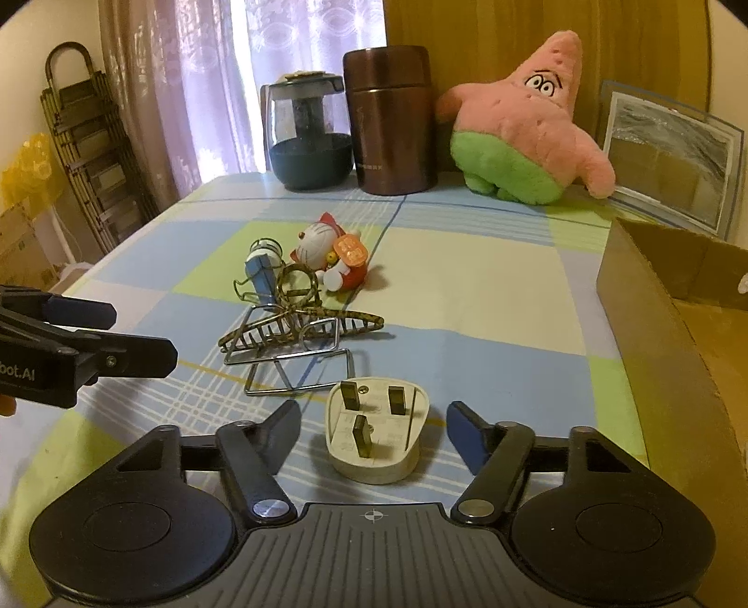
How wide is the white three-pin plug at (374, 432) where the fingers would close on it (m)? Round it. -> about 0.05 m
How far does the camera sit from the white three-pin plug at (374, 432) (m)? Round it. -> about 0.15 m
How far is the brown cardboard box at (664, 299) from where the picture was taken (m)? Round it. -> about 0.13 m
